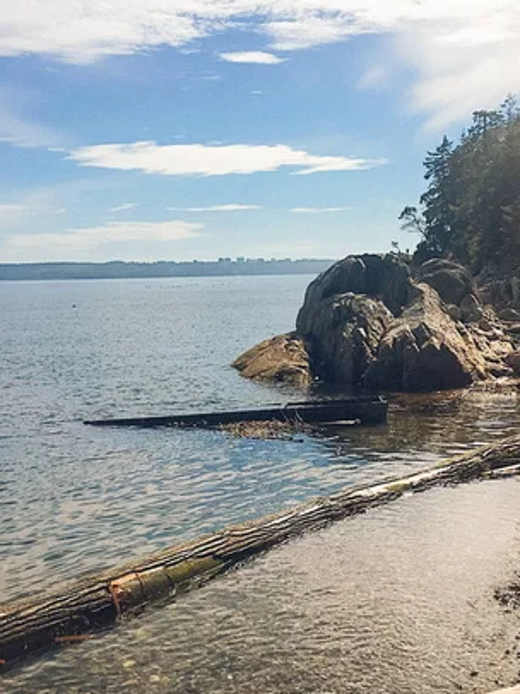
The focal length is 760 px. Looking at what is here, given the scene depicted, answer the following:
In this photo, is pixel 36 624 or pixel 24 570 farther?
pixel 24 570

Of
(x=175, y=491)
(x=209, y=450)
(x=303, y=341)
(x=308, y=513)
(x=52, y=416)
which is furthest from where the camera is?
(x=303, y=341)

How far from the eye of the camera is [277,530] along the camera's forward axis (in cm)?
1446

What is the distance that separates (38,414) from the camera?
3435 centimetres

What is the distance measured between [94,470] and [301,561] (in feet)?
33.6

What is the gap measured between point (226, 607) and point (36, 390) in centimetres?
3387

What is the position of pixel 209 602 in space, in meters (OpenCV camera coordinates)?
(-0.80, 4.06, 11.89)

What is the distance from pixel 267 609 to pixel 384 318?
3023 cm

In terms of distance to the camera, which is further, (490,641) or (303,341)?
(303,341)

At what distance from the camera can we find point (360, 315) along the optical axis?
40.3 meters

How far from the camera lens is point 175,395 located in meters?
39.8

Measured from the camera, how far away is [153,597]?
12004 millimetres

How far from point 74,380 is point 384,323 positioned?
66.9 feet

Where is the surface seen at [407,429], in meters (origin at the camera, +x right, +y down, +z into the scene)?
(5.24, 2.94, 26.65)

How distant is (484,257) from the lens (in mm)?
78174

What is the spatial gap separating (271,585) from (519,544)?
188 inches

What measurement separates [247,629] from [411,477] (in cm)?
817

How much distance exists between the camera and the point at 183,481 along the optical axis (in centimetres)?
2025

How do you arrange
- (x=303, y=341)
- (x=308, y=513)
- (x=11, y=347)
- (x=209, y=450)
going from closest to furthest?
1. (x=308, y=513)
2. (x=209, y=450)
3. (x=303, y=341)
4. (x=11, y=347)

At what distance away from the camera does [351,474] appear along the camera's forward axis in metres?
20.4

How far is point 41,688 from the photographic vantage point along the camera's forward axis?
31.0 feet

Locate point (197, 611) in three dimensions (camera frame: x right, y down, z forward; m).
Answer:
(-0.96, 4.08, 11.57)

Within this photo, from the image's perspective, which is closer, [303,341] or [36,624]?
[36,624]
